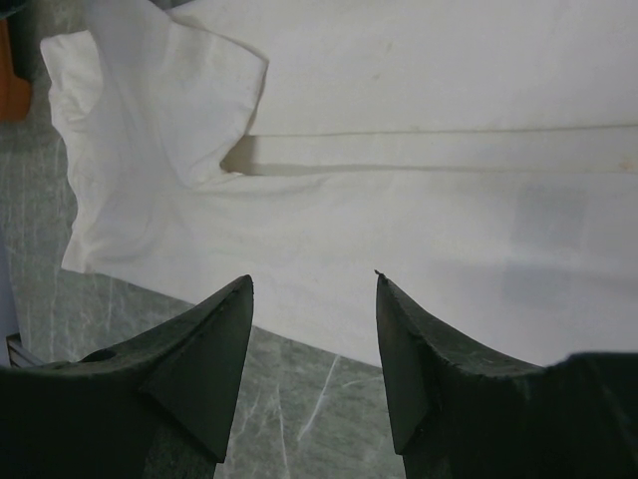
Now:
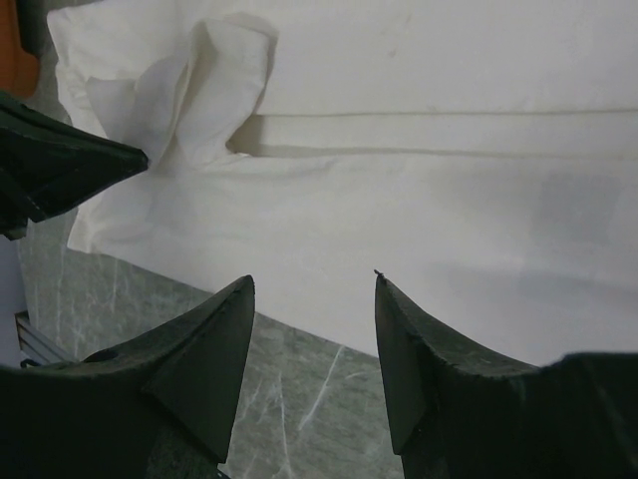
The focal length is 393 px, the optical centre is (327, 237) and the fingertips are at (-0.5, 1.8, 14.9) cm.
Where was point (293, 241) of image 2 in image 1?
[288, 256]
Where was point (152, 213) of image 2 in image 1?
[147, 232]
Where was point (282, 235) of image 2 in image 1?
[277, 249]
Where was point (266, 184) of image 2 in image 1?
[260, 201]
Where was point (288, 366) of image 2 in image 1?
[285, 378]
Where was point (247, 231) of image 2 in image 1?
[242, 246]
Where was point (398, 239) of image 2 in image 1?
[388, 251]
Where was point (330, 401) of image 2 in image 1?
[328, 411]
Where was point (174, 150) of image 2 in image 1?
[167, 170]
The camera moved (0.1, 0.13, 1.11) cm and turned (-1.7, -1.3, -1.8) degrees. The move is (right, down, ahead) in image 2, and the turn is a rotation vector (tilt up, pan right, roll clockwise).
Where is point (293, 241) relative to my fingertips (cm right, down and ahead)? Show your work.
Same point in image 1: (288, 256)
Lens distortion: small
Corrected for the turn = (288, 256) rotated by (1.7, 1.3, 1.8) degrees = (297, 243)
Shift in x = 297 - 293 = 4 px, too small to triangulate
Estimated depth: about 27.0 cm
Right of the camera = (x - centre x) * depth / focal length = (293 - 327) * 27.0 / 393 = -2.3 cm
Down from the camera = (y - centre y) * depth / focal length = (241 - 237) * 27.0 / 393 = 0.3 cm
From the fingertips = (right, down, depth) - fingertips = (-2.3, 0.3, 27.0) - (-0.5, 1.8, 14.9) = (-1.8, -1.5, 12.1) cm
Between the fingers? no
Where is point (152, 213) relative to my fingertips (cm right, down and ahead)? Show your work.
Same point in image 1: (147, 232)
Lens distortion: small
Corrected for the turn = (147, 232) rotated by (1.7, 1.3, 1.8) degrees = (158, 215)
Shift in x = 158 - 152 = 6 px, too small to triangulate
Estimated depth: about 36.4 cm
Right of the camera: about -16.4 cm
Down from the camera: about -2.3 cm
From the fingertips = (right, down, depth) - fingertips = (-16.4, -2.3, 36.4) - (-0.5, 1.8, 14.9) = (-15.9, -4.1, 21.5) cm
Between the fingers? no
